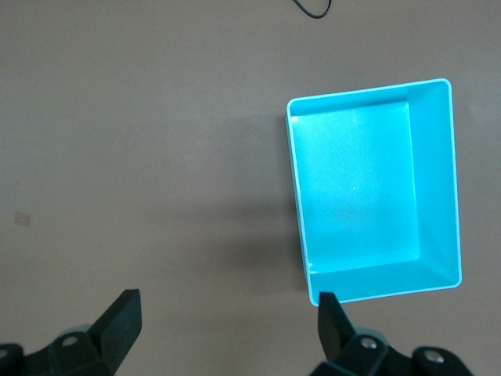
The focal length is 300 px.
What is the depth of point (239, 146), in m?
0.544
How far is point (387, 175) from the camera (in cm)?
54.9
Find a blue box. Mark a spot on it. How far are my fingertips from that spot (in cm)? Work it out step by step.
Where the fingertips would meet: at (232, 299), depth ≈ 16.4 cm
Blue box: at (373, 157), depth ≈ 54.5 cm
Forward = object depth - fingertip depth = 54.5 - 16.4 = 38.1 cm
Right of the fingertips ≈ 22.8 cm
Down from the fingertips ≈ -11.8 cm
Distance = sqrt(forward^2 + right^2 + down^2) = sqrt(38.1^2 + 22.8^2 + (-11.8)^2) = 45.9 cm
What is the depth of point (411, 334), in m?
0.583
